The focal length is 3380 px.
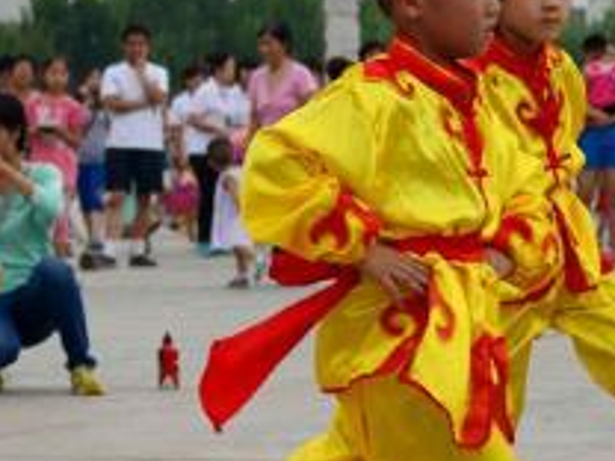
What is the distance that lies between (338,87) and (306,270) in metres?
0.35

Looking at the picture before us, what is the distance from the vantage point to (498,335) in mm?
6221

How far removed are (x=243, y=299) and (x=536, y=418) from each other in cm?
813

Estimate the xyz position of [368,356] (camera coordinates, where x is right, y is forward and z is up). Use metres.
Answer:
(0.11, 6.15, -0.23)

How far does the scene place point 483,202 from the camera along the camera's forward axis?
6.31m

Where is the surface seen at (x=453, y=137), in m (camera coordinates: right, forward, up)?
(0.27, 6.28, 0.17)

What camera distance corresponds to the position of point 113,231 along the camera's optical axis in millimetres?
26457

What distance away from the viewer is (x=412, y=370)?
19.8 ft

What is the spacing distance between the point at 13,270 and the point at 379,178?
8.03 m

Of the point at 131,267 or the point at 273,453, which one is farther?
the point at 131,267

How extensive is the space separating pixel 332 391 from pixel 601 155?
17189mm

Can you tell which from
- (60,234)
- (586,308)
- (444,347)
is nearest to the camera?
(444,347)

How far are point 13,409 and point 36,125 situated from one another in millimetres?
10252

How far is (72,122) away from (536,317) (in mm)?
17438

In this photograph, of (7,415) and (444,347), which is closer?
(444,347)

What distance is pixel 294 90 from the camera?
23055mm

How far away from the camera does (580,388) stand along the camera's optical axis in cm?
1363

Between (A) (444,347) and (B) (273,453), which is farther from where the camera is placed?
(B) (273,453)

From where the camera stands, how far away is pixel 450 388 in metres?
6.00

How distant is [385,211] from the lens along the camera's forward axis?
621 centimetres

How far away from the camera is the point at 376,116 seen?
6.21m

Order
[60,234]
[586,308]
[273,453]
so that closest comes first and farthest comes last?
[586,308] < [273,453] < [60,234]

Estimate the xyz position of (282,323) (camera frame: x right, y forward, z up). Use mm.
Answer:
(-47, 6343, -175)
